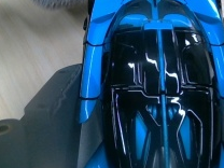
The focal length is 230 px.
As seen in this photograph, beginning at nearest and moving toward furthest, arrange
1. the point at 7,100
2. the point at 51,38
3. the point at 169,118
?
the point at 169,118
the point at 7,100
the point at 51,38

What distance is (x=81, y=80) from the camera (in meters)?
0.08

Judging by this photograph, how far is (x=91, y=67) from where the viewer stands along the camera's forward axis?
0.08m

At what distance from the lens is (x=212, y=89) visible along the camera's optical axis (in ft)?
0.24

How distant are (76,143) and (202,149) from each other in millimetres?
37

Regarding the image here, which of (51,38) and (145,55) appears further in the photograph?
(51,38)

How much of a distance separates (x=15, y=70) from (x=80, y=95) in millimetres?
149

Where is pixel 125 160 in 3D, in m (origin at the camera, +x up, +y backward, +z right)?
(-0.022, -0.069, 0.004)

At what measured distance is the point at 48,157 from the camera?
0.07 meters

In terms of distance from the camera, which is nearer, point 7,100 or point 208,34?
point 208,34

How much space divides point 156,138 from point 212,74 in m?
0.03

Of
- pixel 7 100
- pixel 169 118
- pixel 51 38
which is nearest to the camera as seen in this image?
pixel 169 118

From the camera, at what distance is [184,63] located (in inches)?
2.90

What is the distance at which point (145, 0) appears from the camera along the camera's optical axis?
85 millimetres

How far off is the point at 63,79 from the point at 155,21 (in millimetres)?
38

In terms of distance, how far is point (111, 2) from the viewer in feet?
0.29

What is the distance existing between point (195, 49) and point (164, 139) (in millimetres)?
31

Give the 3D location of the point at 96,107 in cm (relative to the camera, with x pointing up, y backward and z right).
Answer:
(-0.7, -7.6, -0.5)

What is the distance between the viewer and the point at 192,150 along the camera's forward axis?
6.8cm

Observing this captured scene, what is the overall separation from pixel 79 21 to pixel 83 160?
179mm

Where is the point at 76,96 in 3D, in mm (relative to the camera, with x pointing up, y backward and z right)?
(-4, -79, -11)

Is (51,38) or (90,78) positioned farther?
(51,38)

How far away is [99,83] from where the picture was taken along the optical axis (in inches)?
3.08
